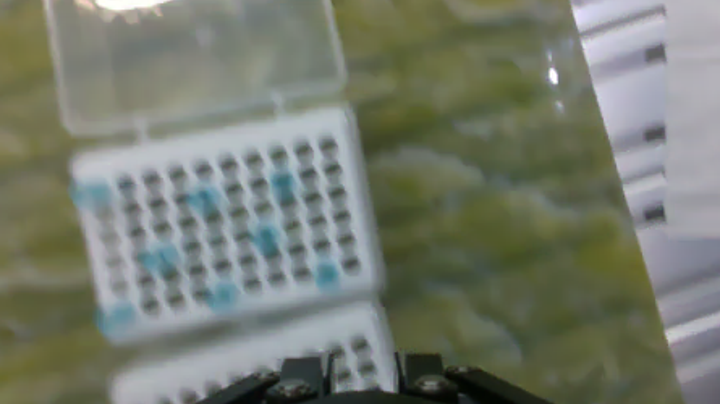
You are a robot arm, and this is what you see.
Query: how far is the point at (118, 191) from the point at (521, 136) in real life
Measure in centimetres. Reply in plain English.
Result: Roughly 18.2 centimetres.
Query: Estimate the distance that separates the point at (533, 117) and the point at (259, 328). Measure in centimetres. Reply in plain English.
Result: I'd say 16.0 centimetres.
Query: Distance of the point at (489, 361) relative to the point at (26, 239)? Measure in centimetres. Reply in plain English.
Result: Somewhere around 22.1 centimetres.
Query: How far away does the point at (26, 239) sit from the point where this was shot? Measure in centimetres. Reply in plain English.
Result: Somewhere near 33.5 centimetres.
